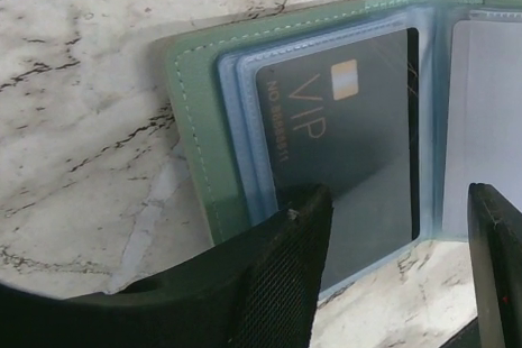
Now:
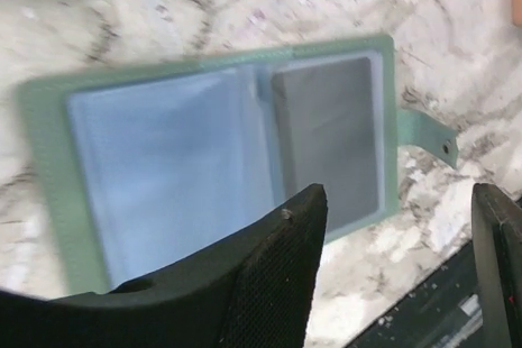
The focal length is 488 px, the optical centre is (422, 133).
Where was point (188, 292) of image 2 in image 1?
on the gripper
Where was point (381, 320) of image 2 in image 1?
hidden
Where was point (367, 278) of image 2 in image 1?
hidden
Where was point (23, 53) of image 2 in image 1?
out of view
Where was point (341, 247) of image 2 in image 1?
hidden
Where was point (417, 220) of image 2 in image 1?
out of view
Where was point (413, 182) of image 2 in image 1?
out of view
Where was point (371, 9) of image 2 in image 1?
out of view
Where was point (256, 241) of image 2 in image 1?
on the gripper
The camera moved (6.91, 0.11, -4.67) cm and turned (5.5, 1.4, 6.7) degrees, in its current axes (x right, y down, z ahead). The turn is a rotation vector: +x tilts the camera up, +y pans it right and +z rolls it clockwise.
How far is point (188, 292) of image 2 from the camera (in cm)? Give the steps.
In image 1: it moves with the camera, so can't triangulate
Depth ≈ 6.7 cm
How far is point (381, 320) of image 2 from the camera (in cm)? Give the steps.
In image 1: hidden, so can't triangulate
Depth ≈ 30.6 cm
